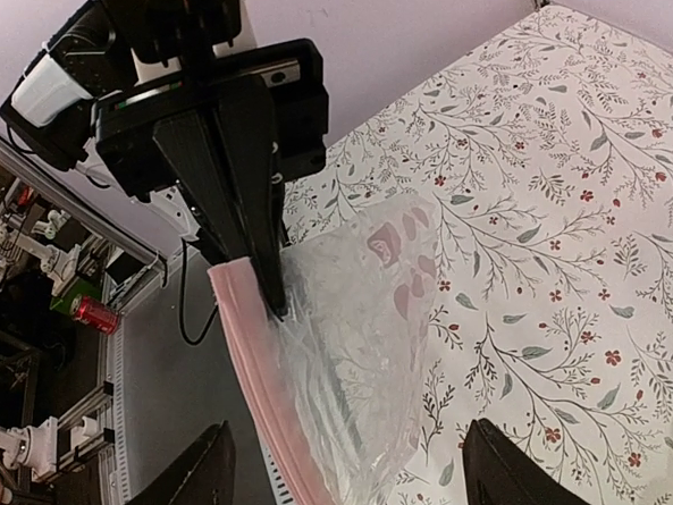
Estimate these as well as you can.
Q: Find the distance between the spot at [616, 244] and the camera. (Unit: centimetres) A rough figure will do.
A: approximately 35 centimetres
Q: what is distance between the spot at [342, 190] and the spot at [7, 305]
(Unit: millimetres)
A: approximately 3519 millimetres
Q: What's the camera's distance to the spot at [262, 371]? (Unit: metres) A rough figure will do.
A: approximately 0.11 metres
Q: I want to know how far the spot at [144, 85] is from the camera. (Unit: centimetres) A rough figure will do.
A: approximately 14 centimetres
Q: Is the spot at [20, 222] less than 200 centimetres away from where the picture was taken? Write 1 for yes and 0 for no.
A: 1
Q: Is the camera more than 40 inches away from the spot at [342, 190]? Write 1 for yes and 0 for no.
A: 0
